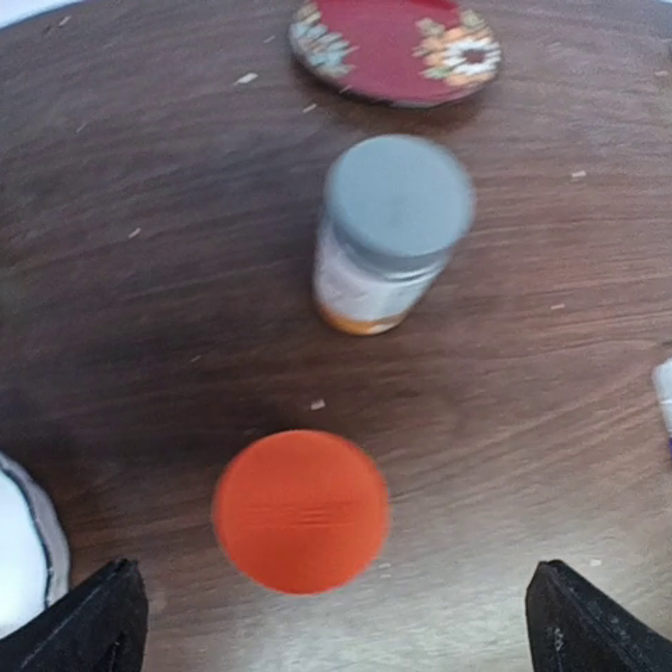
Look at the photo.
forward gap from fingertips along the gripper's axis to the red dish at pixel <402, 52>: 311 mm.
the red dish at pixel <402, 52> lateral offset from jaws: 48 mm to the right.
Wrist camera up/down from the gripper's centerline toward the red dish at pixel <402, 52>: Up.
